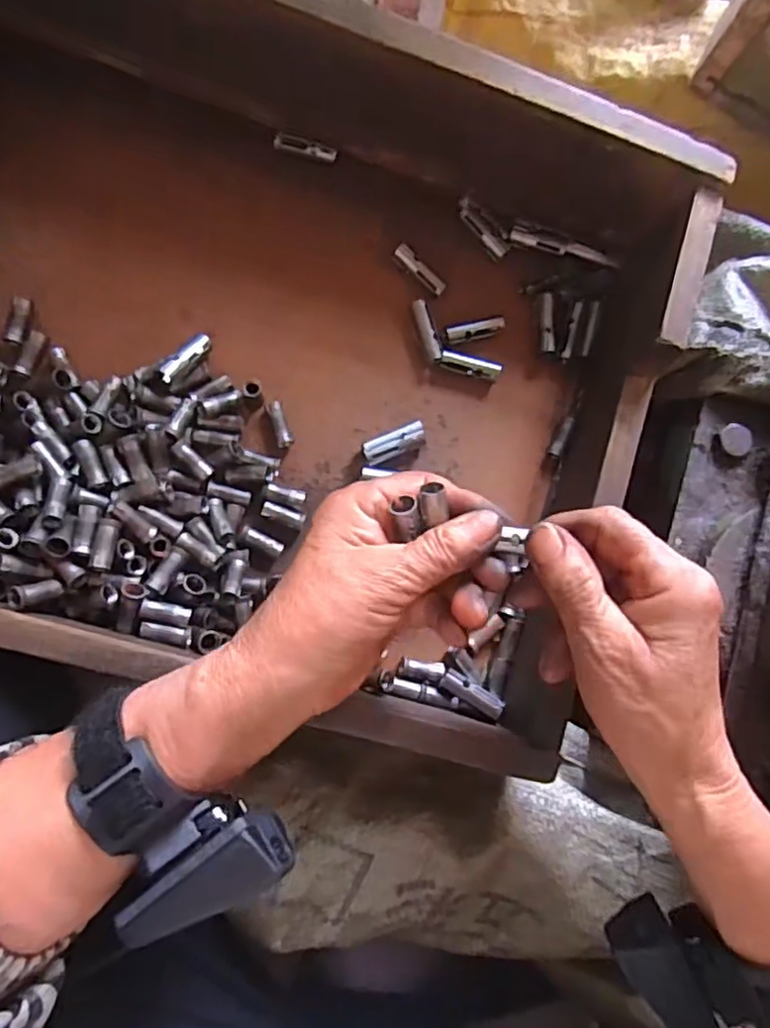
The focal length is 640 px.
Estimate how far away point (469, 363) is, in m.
0.381
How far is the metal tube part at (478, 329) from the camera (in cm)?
38.5
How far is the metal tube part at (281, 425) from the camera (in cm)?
36.9
